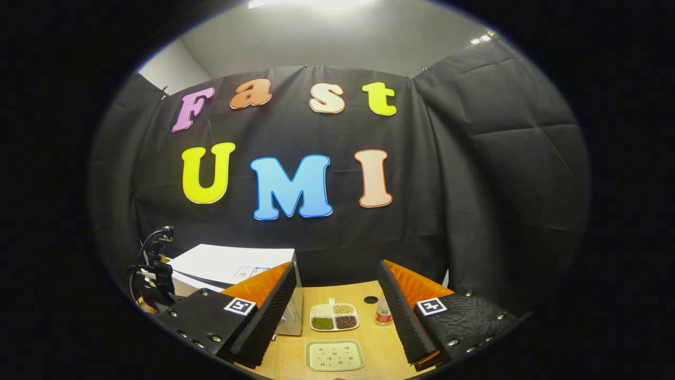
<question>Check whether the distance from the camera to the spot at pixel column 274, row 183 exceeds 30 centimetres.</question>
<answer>Yes</answer>
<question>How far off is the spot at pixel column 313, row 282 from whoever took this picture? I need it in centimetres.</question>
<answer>68.3 centimetres</answer>
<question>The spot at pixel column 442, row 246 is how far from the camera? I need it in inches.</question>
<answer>27.4 inches</answer>
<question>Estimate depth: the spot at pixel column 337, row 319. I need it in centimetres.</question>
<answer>40.0 centimetres</answer>
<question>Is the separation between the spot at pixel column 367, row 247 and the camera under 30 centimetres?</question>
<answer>No</answer>
